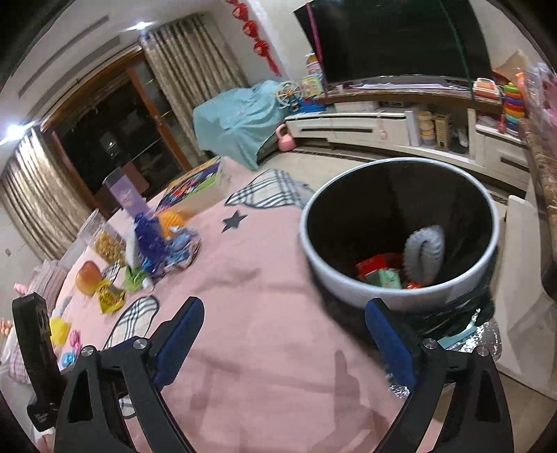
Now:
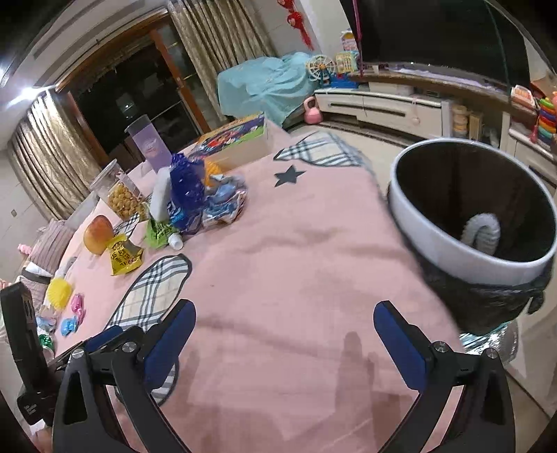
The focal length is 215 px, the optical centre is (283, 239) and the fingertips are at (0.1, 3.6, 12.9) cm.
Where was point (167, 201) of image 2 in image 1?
[137, 251]
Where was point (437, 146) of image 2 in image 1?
[366, 172]
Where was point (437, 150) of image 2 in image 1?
[366, 173]
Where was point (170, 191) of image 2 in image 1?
[137, 244]
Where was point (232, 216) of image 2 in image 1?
[188, 262]
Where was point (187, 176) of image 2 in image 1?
[147, 232]
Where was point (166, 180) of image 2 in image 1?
[133, 235]
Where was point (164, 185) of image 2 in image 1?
[133, 239]
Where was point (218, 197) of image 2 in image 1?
[175, 246]
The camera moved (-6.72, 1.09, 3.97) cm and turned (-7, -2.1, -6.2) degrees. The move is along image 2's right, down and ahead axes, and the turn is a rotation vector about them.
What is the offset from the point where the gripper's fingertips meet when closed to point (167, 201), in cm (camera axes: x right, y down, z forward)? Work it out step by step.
In image 1: (137, 251)
Lens distortion: too large to triangulate
Depth ≈ 26.1 cm
Right of the camera ≈ -15.9 cm
Down from the camera ≈ -5.2 cm
From the fingertips = (right, down, depth) − fingertips = (-15.9, -5.2, 26.1) − (0.1, 3.6, 12.9) = (-16.0, -8.8, 13.2) cm
Would the fingertips close on that exact spot? no
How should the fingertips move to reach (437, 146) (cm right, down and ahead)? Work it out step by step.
In image 1: (366, 172)
Lens distortion: too large to triangulate
Depth ≈ 19.8 cm
Right of the camera ≈ 19.4 cm
Down from the camera ≈ -11.6 cm
From the fingertips = (right, down, depth) − fingertips = (19.4, -11.6, 19.8) − (0.1, 3.6, 12.9) = (19.3, -15.2, 6.9) cm
Would the fingertips close on that exact spot? no
